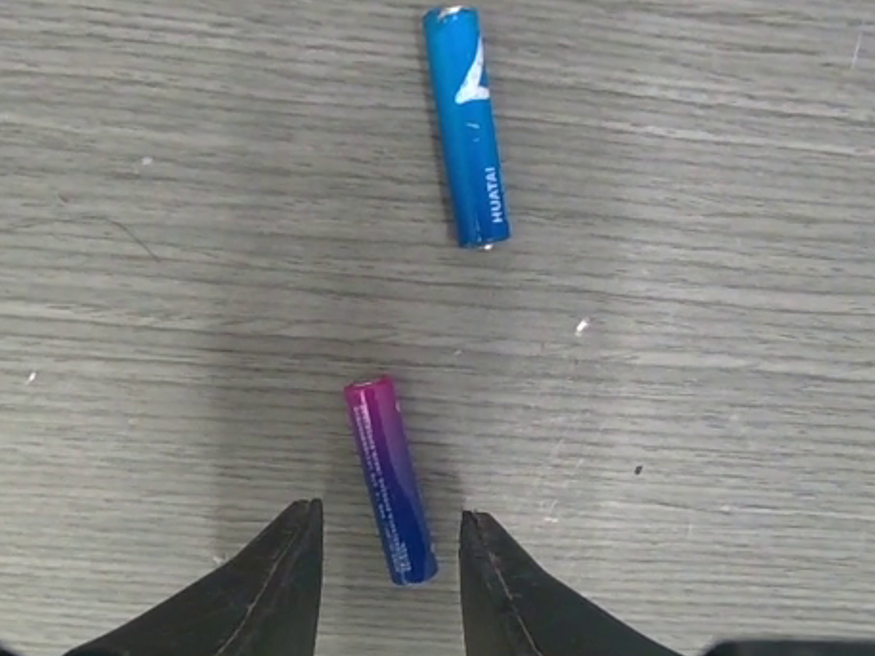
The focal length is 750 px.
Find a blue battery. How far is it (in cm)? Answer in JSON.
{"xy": [451, 29], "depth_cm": 13.2}
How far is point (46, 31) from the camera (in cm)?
13.7
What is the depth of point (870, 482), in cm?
16.4
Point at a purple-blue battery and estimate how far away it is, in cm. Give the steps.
Position in the image: (384, 454)
Endpoints: (367, 383), (415, 582)
Apparent size = √((415 - 367)² + (582 - 383)²) = 205 px
True size ≈ 4.2 cm
Depth = focal length × true size / apparent size = 750 × 4.2 / 205 = 15.4 cm
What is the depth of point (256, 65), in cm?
14.1
